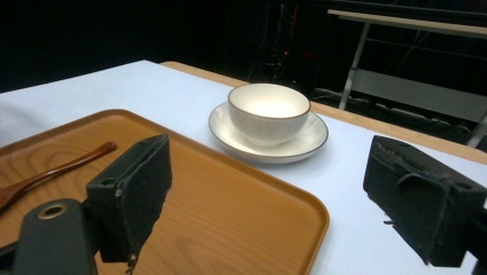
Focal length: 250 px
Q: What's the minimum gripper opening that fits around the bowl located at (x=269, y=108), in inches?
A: 3.9 in.
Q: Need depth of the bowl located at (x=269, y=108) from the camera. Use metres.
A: 0.392 m.
